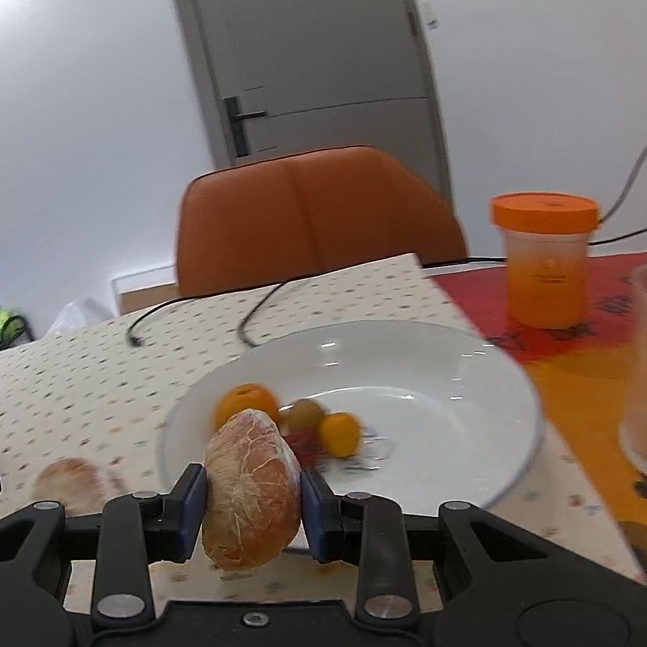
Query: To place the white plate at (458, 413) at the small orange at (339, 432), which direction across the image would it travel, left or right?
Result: Left.
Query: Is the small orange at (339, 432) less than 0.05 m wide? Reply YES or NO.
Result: YES.
